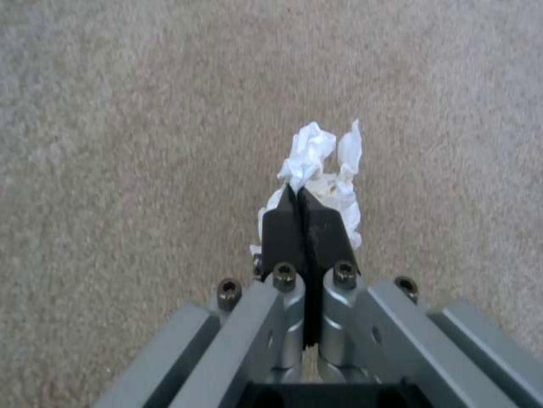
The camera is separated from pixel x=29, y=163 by 0.17 meters.
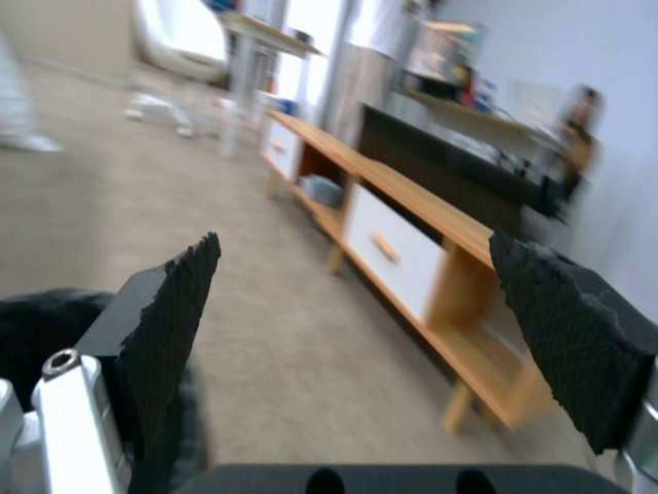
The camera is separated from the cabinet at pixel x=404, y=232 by 1.10 meters.
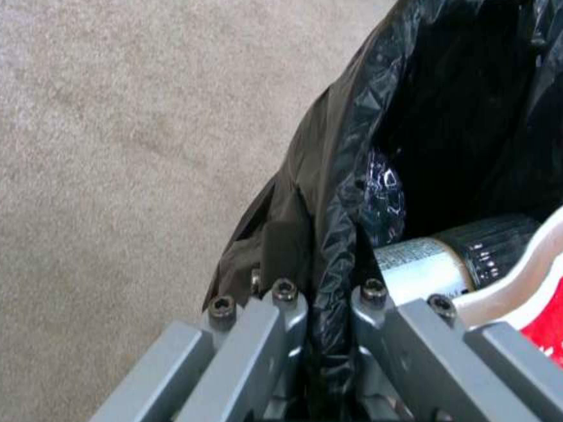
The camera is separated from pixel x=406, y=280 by 0.14 meters.
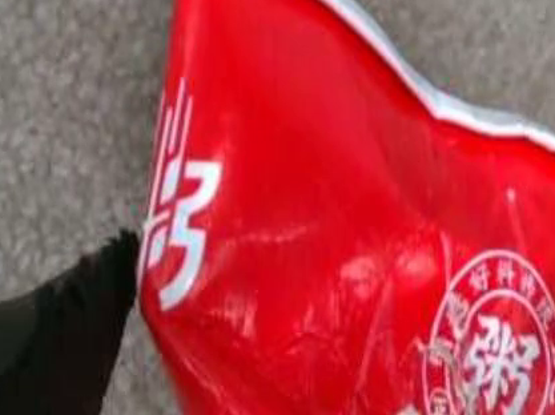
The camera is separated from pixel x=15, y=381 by 0.08 meters.
